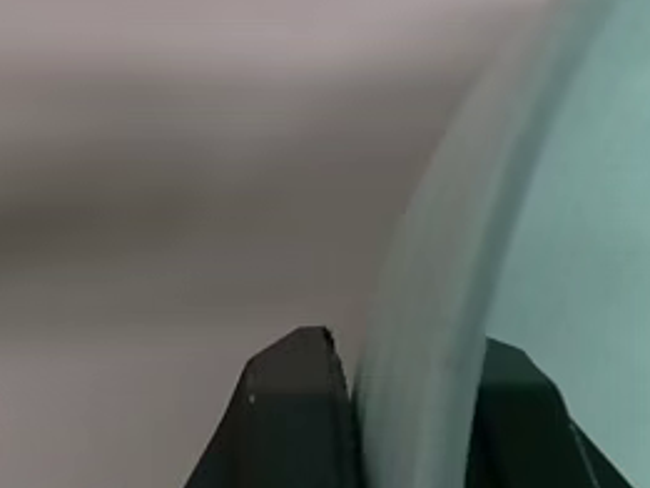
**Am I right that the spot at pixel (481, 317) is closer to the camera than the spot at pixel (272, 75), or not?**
yep

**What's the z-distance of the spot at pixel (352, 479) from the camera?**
67 mm

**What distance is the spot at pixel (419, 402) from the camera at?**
68 mm

